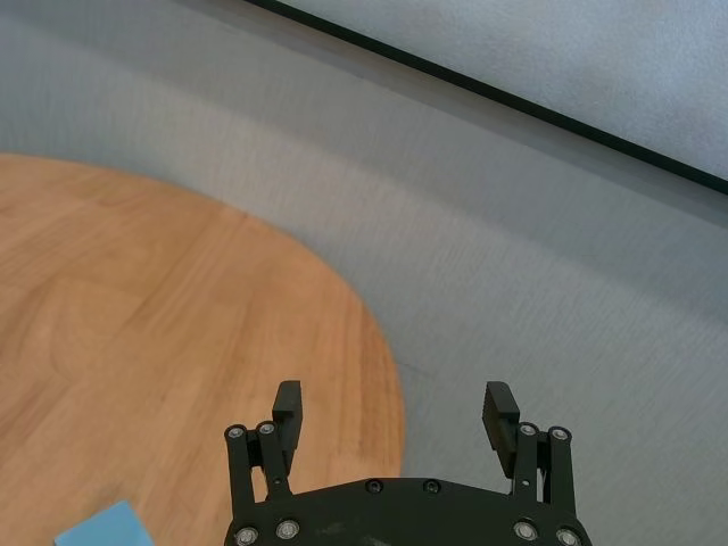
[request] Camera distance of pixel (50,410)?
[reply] The image puts pixel (50,410) at a depth of 27.0 centimeters.
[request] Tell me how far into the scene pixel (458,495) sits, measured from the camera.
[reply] The depth of pixel (458,495) is 10.4 centimeters.
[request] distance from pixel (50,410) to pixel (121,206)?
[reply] The vector from pixel (50,410) to pixel (121,206) has a length of 29.6 centimeters.
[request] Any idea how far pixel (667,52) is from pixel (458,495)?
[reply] Between pixel (667,52) and pixel (458,495), the distance is 45.7 centimeters.
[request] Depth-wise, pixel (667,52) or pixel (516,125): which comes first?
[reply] Of the two, pixel (667,52) and pixel (516,125), the one nearest the camera is pixel (667,52).
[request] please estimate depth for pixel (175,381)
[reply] Pixel (175,381) lies at roughly 32.0 centimeters from the camera.
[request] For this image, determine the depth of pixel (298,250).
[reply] Relative to the camera, pixel (298,250) sits at a depth of 55.4 centimeters.
